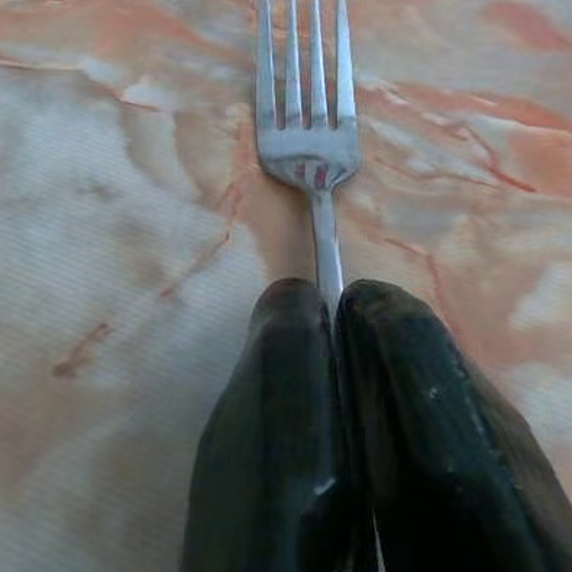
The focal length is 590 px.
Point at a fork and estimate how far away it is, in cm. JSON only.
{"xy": [312, 155], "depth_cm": 13.1}
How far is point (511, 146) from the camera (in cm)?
13.7
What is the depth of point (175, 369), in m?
0.10
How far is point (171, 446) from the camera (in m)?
0.10
